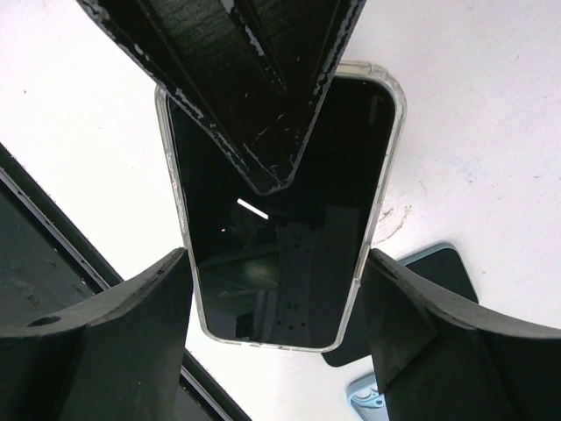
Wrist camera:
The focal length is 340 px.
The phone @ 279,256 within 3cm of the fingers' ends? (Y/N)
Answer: Y
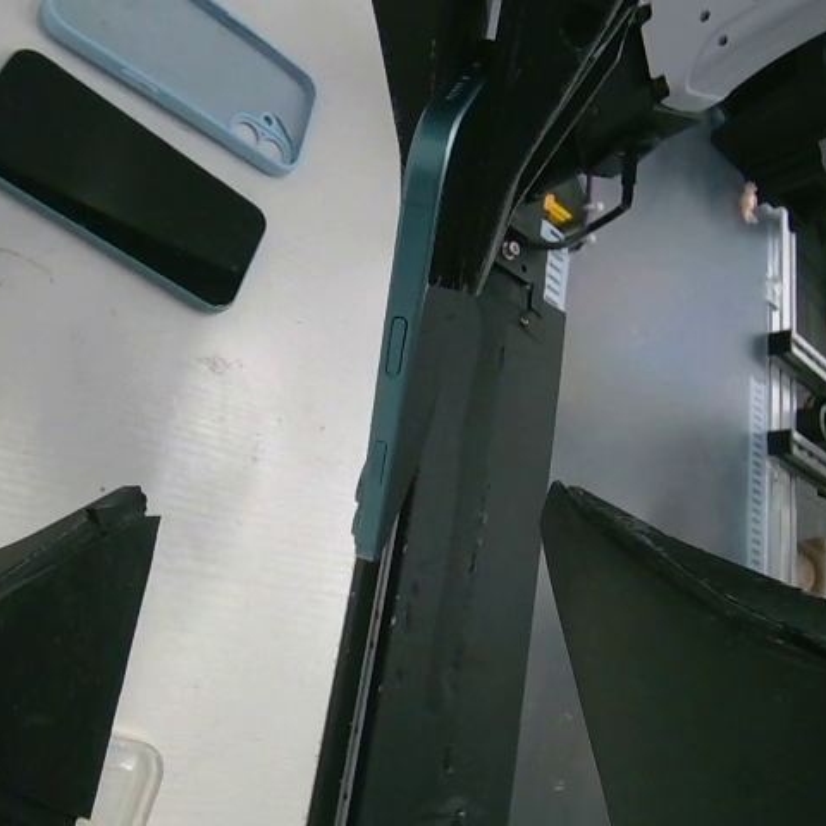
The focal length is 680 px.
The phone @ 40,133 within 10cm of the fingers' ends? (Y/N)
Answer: N
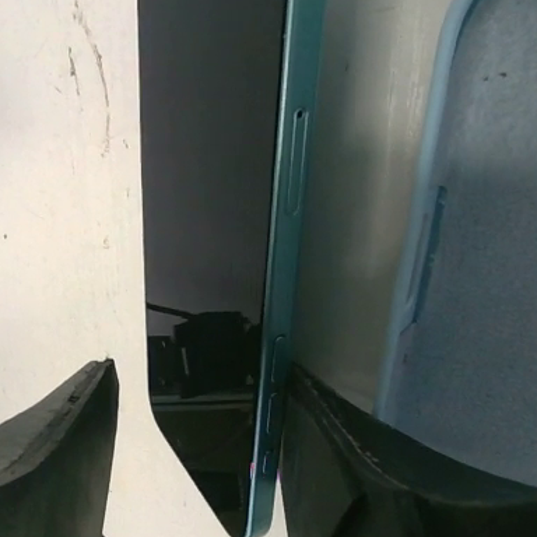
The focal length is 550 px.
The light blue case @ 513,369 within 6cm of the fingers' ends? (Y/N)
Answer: N
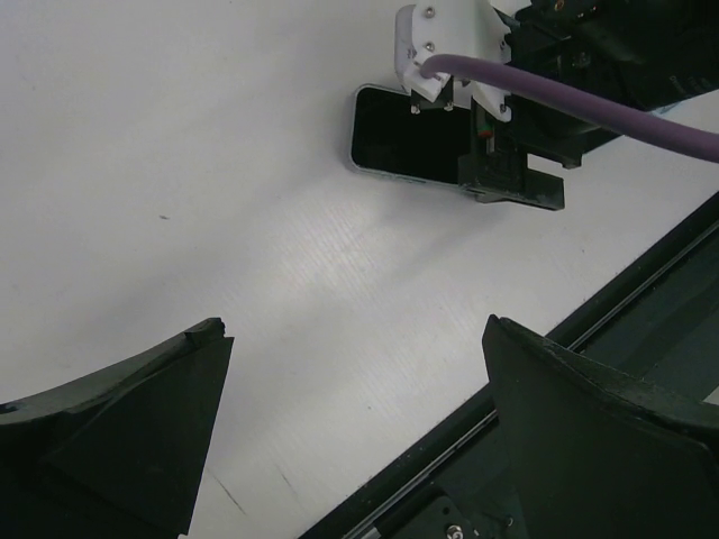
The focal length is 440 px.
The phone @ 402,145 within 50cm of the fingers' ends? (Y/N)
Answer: Y
